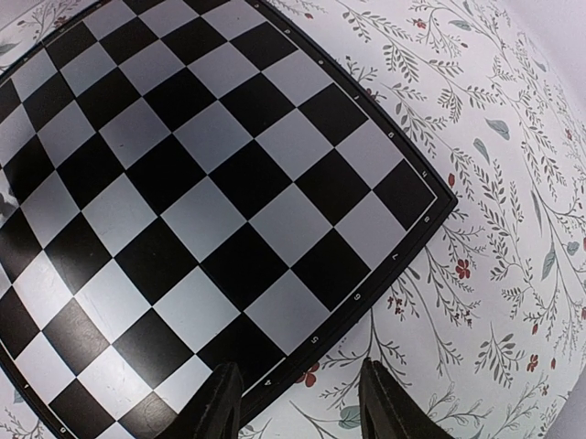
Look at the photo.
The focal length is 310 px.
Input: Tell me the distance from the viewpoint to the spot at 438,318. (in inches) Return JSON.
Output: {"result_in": 7.2}
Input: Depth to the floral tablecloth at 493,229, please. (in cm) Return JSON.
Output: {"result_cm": 20.5}
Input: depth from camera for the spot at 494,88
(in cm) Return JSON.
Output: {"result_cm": 23.4}
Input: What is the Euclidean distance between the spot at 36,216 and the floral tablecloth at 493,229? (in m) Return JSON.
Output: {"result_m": 0.303}
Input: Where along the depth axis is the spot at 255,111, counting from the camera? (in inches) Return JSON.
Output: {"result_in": 6.5}
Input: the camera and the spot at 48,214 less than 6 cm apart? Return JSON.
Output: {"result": false}
